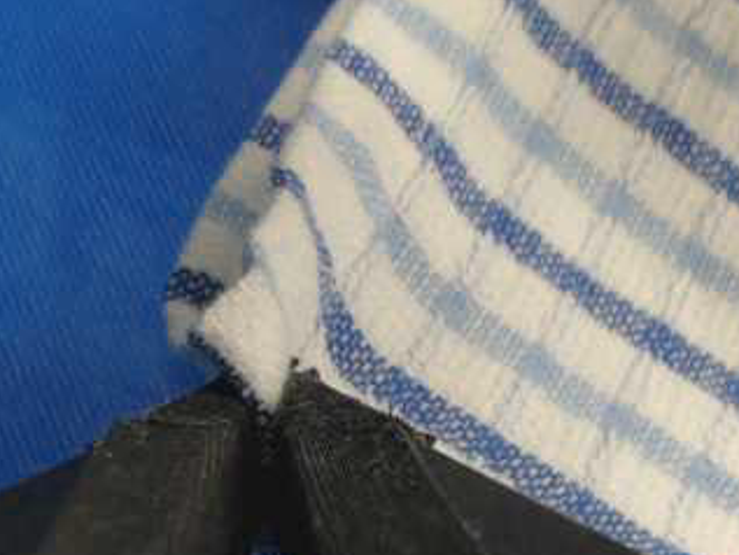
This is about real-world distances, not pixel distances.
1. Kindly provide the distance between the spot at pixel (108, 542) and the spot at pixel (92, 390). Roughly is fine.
Around 10 cm
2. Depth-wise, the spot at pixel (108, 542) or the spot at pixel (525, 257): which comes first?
The spot at pixel (108, 542)
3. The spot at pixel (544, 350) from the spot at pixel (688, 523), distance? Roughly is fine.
Around 3 cm
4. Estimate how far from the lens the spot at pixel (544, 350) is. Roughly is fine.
Around 20 cm
